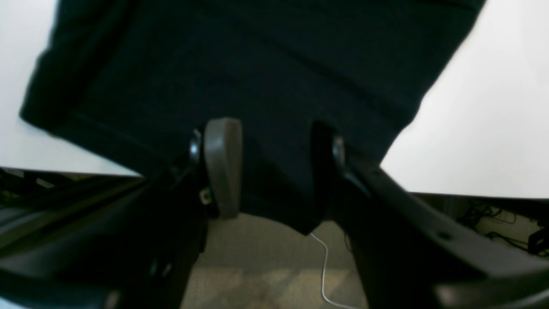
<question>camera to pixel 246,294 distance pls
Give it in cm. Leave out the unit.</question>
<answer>93.4</answer>
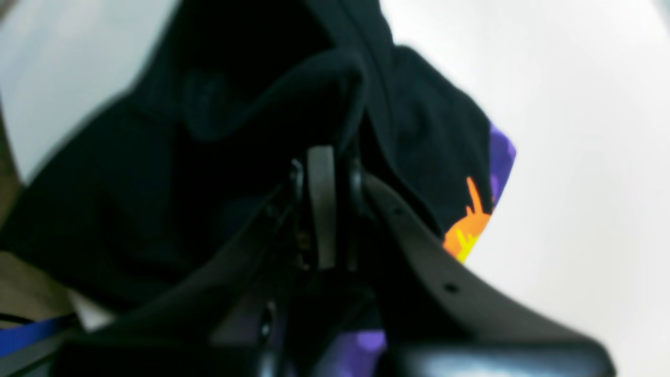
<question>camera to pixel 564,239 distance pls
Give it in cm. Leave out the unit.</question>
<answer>23.7</answer>
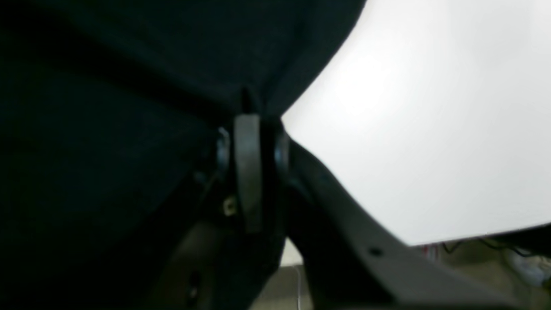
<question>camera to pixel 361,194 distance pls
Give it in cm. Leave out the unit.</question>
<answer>13.3</answer>
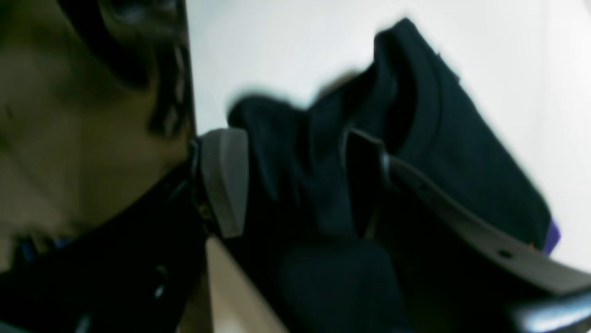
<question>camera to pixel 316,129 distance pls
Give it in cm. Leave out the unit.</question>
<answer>19.0</answer>
